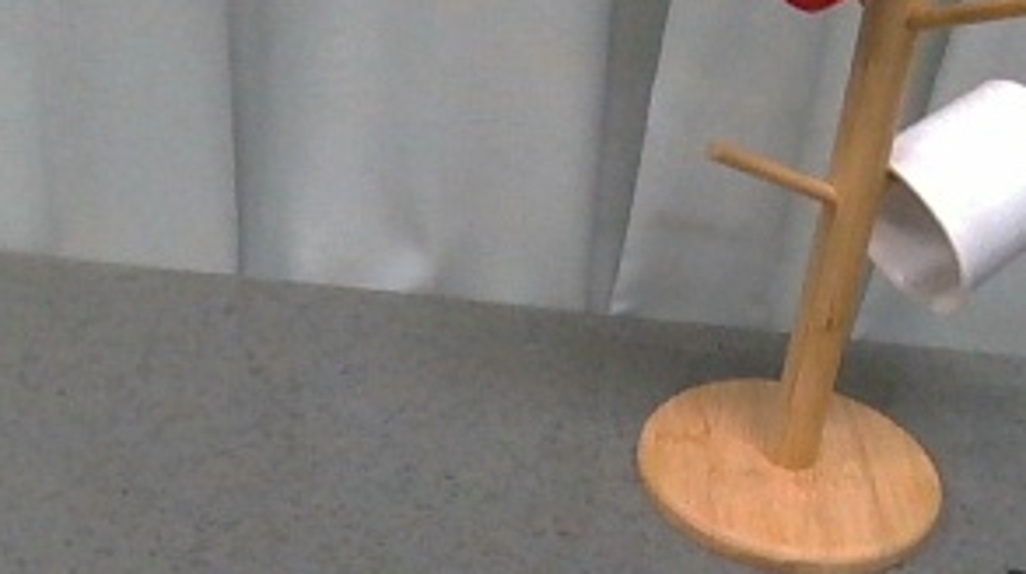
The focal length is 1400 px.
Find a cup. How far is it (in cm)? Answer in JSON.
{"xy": [985, 173], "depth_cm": 52.0}
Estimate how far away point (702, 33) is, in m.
0.627
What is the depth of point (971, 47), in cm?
62.5
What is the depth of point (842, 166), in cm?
52.2
